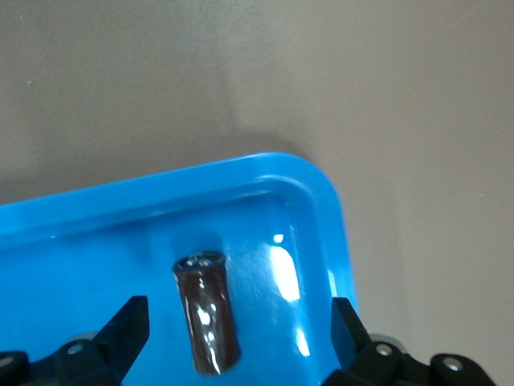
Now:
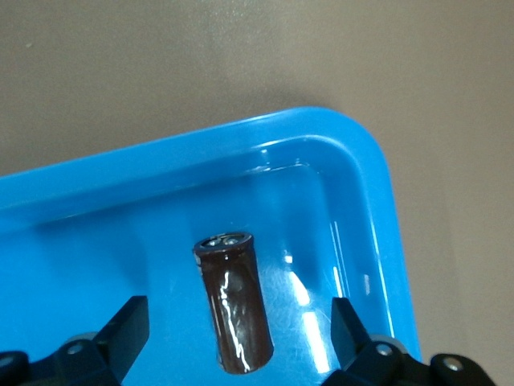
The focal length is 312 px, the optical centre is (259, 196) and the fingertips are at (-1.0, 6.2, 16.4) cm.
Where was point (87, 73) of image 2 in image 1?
[81, 108]
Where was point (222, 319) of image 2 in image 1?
[196, 329]
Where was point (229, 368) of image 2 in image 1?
[201, 372]
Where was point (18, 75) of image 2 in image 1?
[20, 108]
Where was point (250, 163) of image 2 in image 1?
[227, 194]
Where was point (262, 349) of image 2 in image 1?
[230, 353]
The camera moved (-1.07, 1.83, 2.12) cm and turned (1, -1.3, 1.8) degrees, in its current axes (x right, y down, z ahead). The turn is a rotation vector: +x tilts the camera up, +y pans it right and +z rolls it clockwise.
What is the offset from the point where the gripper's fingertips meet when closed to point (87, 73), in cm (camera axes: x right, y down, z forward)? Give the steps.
Same point in image 1: (81, 108)
Lens distortion: small
Corrected for the turn = (81, 108) rotated by (-1, 1.3, -1.8) degrees = (89, 120)
Disparity in y = 120 - 73 = 47 px
Pixels from centre = 120 - 196 = -76 px
Depth = (focal length · move down - pixels from centre · move ahead) / disparity = (312 · 1.83 - (-76) · 2.12) / 47 = (570.96 - (-161.12)) / 47 = 732.08 / 47 = 15.6 cm
Right of the camera = (x - centre x) · depth / focal length = (87 - 259) · 15.6 / 312 = -8.6 cm
Down from the camera = (y - centre y) · depth / focal length = (73 - 196) · 15.6 / 312 = -6.1 cm
From the fingertips = (right, down, depth) - fingertips = (-8.6, -6.1, 15.6) - (-1.0, 6.2, 16.4) = (-7.6, -12.3, -0.8) cm
Would the fingertips close on that exact spot? no
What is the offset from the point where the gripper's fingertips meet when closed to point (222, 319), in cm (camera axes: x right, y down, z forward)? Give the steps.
Same point in image 1: (196, 329)
Lens distortion: small
Corrected for the turn = (196, 329) rotated by (-1, 1.3, -1.8) degrees = (207, 337)
Disparity in y = 337 - 319 = 18 px
Pixels from centre = 337 - 196 = 141 px
Depth = (focal length · move down - pixels from centre · move ahead) / disparity = (312 · 1.83 - 141 · 2.12) / 18 = (570.96 - 298.92) / 18 = 272.04 / 18 = 15.1 cm
Right of the camera = (x - centre x) · depth / focal length = (222 - 259) · 15.1 / 312 = -1.8 cm
Down from the camera = (y - centre y) · depth / focal length = (319 - 196) · 15.1 / 312 = 6.0 cm
From the fingertips = (right, down, depth) - fingertips = (-1.8, 6.0, 15.1) - (-1.0, 6.2, 16.4) = (-0.8, -0.2, -1.3) cm
Would the fingertips close on that exact spot? yes
